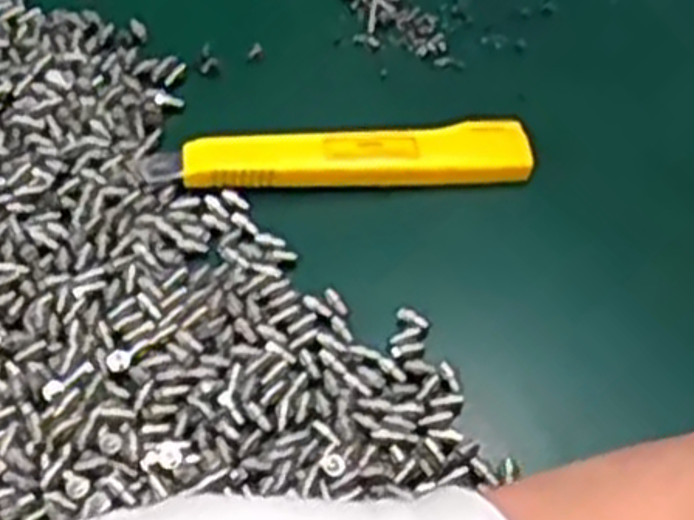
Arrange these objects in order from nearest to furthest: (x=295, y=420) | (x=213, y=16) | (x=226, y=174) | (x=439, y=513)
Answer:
(x=439, y=513) < (x=295, y=420) < (x=226, y=174) < (x=213, y=16)

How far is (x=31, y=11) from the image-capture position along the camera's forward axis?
0.42 meters

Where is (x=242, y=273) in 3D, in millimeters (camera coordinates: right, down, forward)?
(-32, 4, 359)

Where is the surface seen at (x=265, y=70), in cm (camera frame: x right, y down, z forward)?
(-2.9, -6.9, 42.1)

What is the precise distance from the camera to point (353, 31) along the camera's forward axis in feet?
1.43

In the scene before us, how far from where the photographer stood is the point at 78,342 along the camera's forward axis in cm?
33.7

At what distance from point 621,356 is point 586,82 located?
10.6 centimetres

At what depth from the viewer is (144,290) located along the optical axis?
13.87 inches

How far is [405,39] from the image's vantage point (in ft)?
1.42

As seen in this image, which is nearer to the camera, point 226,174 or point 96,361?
point 96,361

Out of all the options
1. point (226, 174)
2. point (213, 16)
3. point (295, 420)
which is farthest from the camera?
point (213, 16)

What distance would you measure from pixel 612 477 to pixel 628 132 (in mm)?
209

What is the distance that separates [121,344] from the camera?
339mm

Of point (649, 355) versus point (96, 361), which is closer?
point (96, 361)

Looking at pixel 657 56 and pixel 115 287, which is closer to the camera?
pixel 115 287

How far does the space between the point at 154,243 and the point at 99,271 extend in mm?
20

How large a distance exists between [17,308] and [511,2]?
0.22 m

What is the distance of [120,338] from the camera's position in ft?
1.12

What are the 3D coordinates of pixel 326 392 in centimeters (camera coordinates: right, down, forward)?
(-0.6, 3.8, 33.5)

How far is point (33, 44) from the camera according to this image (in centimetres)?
41.1

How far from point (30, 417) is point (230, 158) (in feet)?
0.35

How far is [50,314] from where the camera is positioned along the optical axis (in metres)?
0.34
